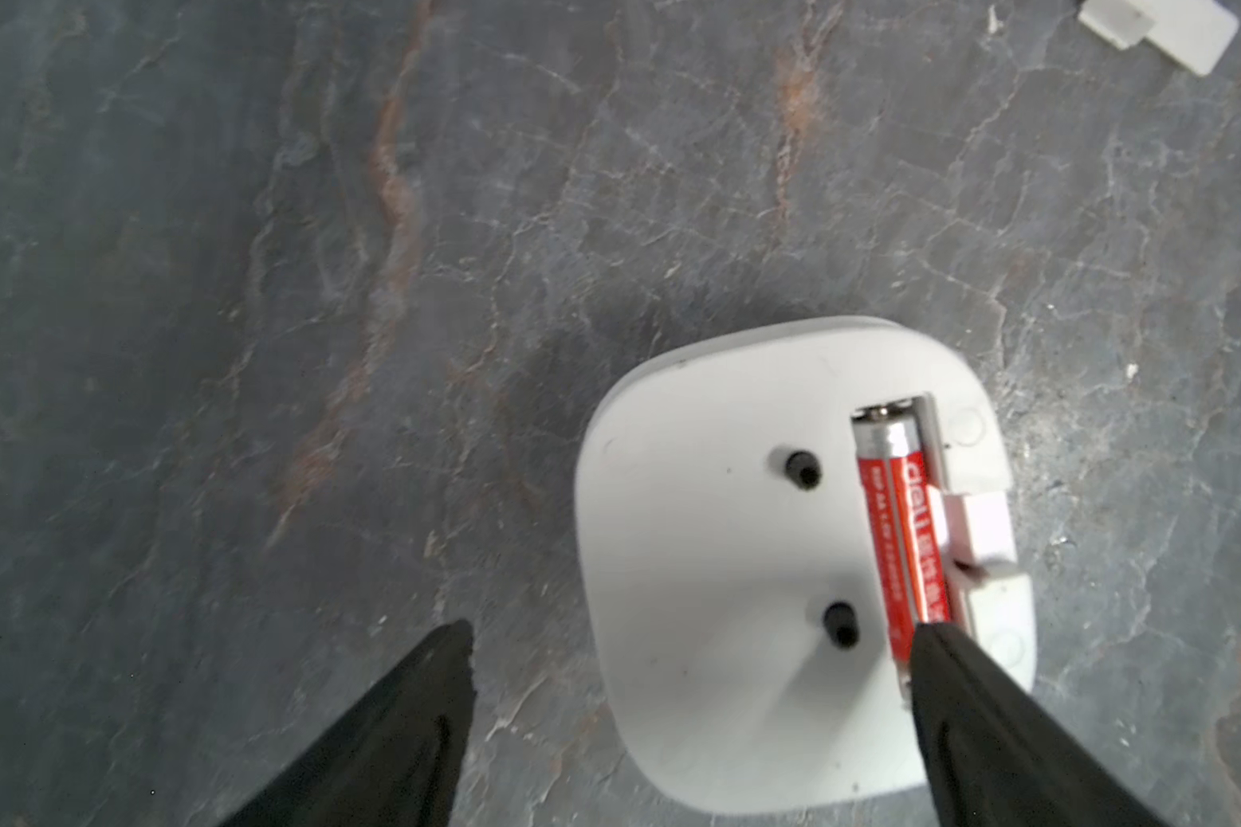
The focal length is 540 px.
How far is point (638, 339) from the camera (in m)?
0.145
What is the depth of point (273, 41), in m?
0.146
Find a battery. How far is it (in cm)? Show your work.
Pixel: (891, 452)
Edges: (873, 545), (936, 534)
Size in the image = sqrt((936 - 873)^2 + (545 - 534)^2) = 64 px
Real size ≈ 1.3 cm
Distance from the camera = focal length * real size / size in the image = 540 * 1.3 / 64 = 11.0 cm
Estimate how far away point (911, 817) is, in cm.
14.6
